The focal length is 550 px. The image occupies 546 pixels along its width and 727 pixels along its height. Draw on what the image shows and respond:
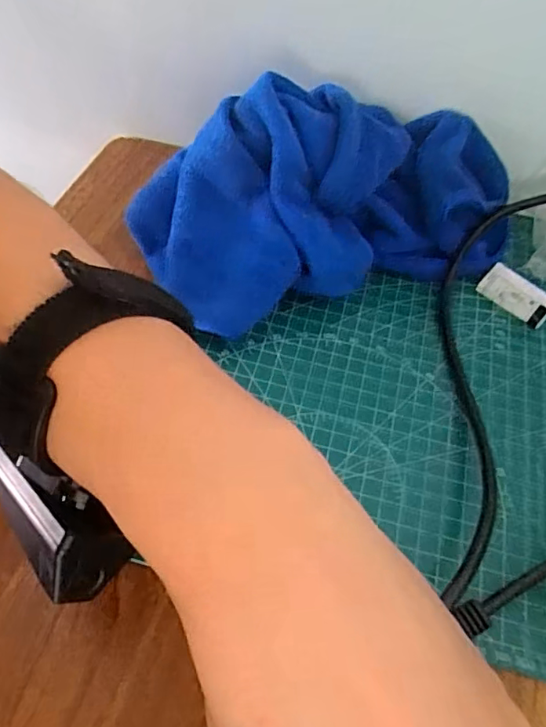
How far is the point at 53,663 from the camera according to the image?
0.738ft

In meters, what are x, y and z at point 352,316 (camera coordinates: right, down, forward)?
(0.048, -0.028, 0.335)

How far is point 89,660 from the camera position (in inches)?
8.94

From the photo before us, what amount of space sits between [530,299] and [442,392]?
0.282 ft

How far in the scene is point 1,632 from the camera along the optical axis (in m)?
0.230

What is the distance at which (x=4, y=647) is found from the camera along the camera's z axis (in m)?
0.227

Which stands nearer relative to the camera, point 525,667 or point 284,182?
point 525,667

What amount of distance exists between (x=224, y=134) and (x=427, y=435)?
0.199 metres

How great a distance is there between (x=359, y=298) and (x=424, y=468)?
4.48 inches

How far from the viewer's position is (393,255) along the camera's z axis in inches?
13.56

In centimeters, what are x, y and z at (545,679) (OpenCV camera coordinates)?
(11.4, 13.3, 23.1)

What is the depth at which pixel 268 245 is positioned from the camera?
1.033 feet

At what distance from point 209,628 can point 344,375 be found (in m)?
0.200

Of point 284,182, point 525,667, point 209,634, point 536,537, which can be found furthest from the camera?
point 284,182

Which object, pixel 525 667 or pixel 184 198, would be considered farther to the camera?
pixel 184 198

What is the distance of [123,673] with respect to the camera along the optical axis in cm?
22.5

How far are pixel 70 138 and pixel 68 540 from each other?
31.1 cm

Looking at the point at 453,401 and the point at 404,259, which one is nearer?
the point at 453,401

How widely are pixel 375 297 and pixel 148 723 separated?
0.250m

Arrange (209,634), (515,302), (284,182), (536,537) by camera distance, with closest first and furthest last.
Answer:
(209,634), (536,537), (284,182), (515,302)

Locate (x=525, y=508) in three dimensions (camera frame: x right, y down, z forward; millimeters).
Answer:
(125, 72, 274)

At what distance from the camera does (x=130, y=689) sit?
0.222 meters

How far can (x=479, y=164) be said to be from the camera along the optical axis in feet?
1.131
